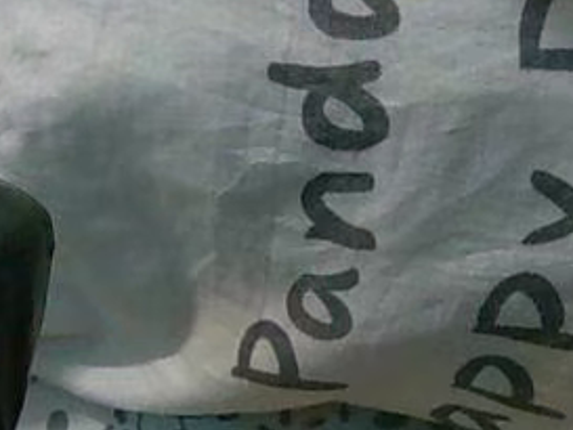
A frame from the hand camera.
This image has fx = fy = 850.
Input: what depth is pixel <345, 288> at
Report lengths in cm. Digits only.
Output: 15.0
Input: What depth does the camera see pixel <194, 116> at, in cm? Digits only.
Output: 14.3
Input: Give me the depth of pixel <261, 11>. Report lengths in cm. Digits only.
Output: 13.7
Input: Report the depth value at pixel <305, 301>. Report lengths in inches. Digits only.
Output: 6.1
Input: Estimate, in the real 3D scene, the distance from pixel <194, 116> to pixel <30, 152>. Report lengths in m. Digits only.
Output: 0.034
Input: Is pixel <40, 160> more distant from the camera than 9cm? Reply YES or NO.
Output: YES
